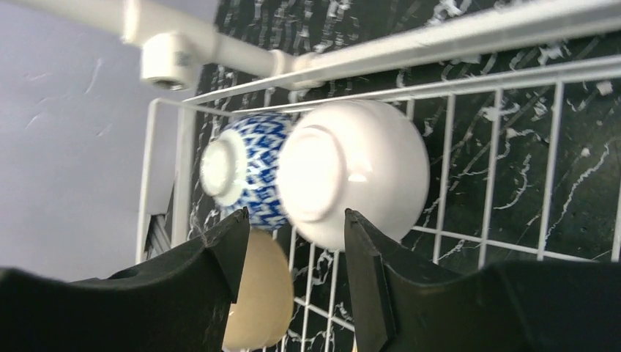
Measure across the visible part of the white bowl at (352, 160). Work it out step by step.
True size ≈ 9.9 cm
Edge pixels: (276, 185), (428, 161)
Apparent size = sqrt((428 - 276)^2 + (185 - 161)^2) = 154 px
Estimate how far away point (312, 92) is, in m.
0.337
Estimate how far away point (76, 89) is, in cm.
47.0
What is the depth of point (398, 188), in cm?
17.3
